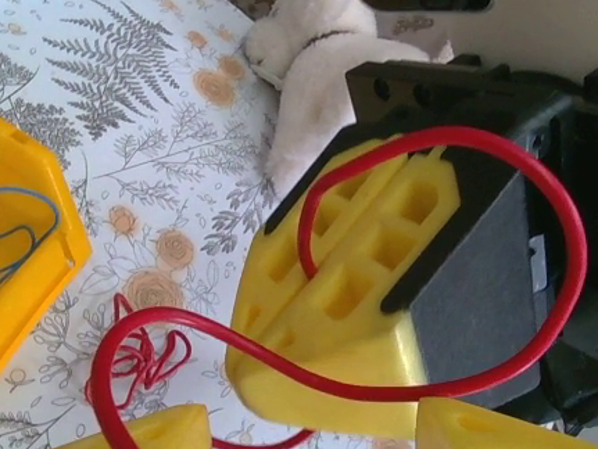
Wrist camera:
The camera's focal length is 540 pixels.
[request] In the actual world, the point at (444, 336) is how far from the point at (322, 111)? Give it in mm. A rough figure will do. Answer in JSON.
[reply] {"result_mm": 351}
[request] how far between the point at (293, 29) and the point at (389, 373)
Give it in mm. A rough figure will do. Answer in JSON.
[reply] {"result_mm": 429}
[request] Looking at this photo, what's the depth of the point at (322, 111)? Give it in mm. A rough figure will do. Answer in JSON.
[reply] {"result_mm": 433}
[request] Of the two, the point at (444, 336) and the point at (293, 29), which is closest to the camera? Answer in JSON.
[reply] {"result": "point at (444, 336)"}
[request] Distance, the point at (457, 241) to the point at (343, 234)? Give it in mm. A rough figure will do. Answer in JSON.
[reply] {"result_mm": 26}
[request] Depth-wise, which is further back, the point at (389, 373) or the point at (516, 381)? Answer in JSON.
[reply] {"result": "point at (516, 381)"}
